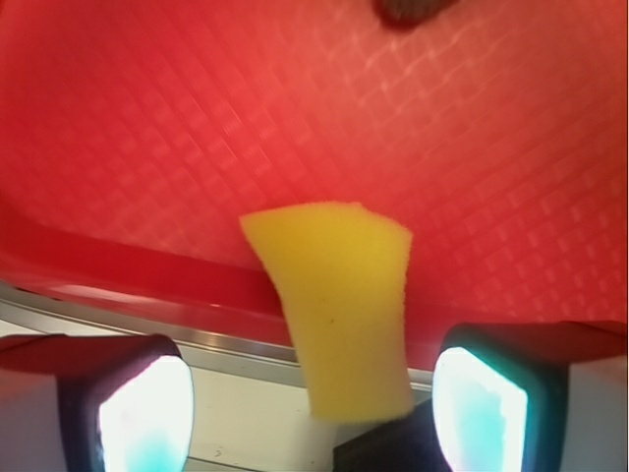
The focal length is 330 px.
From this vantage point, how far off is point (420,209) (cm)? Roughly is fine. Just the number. 11
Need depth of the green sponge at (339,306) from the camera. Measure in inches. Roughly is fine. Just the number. 3
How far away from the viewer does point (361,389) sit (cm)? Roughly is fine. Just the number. 8
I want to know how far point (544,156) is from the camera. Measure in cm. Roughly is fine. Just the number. 10
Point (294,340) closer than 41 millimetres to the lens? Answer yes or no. no
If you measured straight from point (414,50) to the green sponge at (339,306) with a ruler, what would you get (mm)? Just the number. 79
